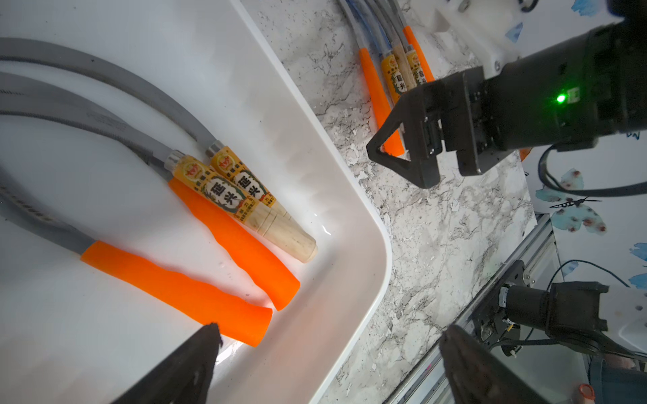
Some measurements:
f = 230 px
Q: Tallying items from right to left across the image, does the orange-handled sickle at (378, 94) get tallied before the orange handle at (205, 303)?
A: yes
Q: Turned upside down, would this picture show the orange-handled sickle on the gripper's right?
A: no
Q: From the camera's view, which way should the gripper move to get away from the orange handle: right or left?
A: right
